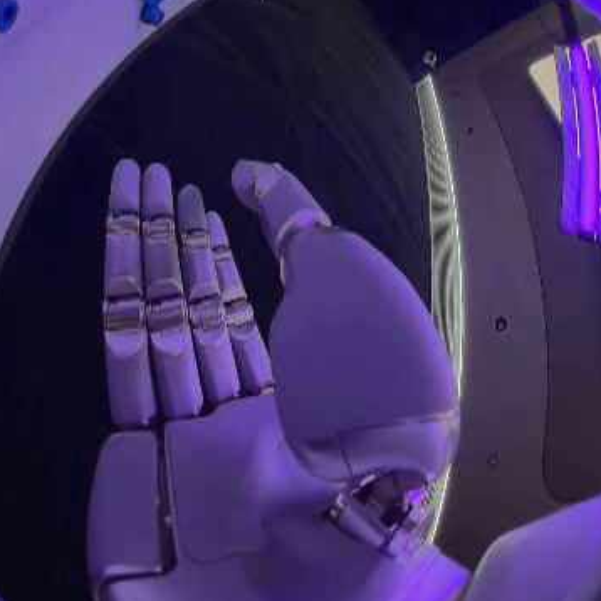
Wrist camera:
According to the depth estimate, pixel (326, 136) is 2.9 feet from the camera.
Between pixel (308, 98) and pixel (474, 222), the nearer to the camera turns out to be pixel (308, 98).
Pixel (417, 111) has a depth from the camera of 6.1 feet.
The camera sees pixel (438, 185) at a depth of 5.6 feet.
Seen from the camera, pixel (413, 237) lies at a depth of 4.8 feet.
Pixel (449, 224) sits 5.3 feet from the camera.
